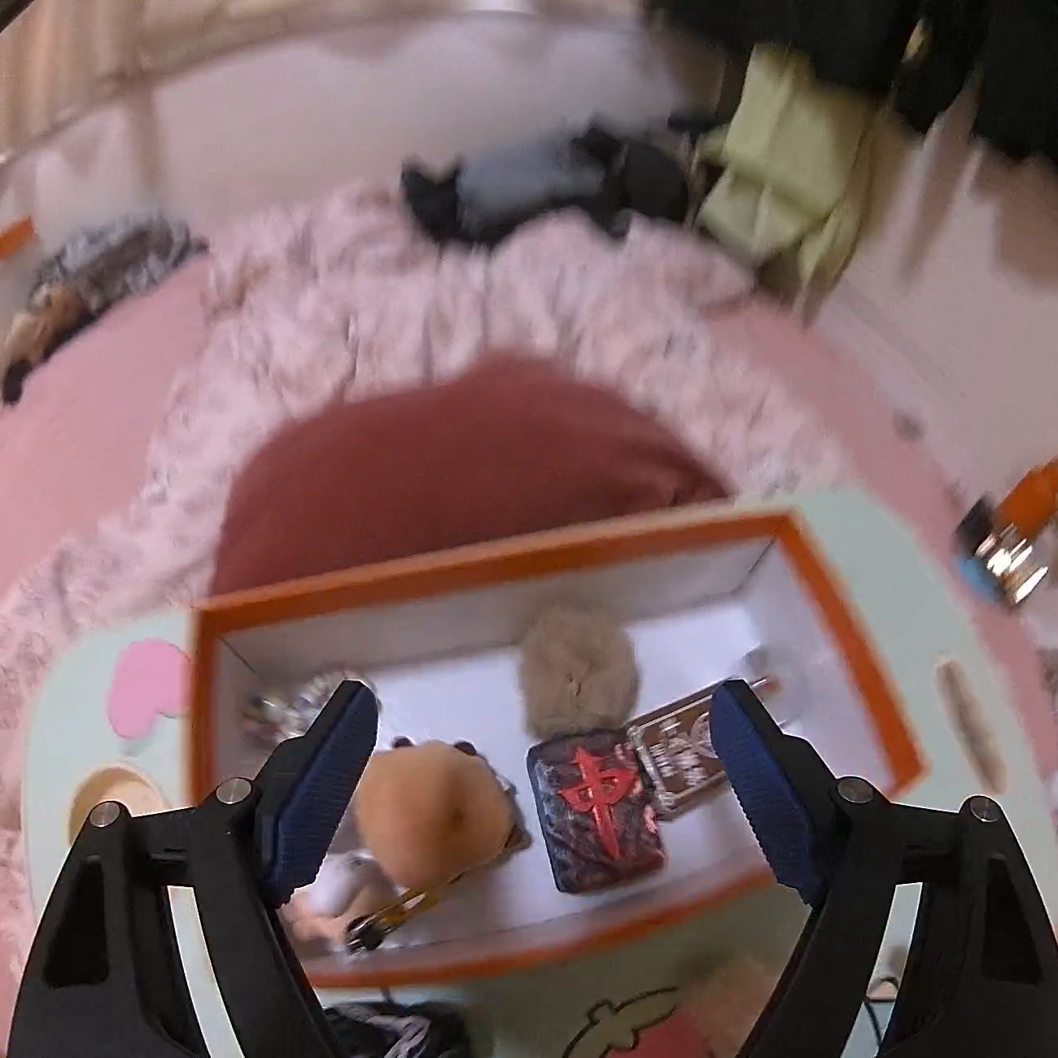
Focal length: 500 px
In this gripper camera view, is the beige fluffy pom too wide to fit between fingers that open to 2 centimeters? yes
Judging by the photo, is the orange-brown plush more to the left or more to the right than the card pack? left
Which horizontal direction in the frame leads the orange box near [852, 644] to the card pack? left
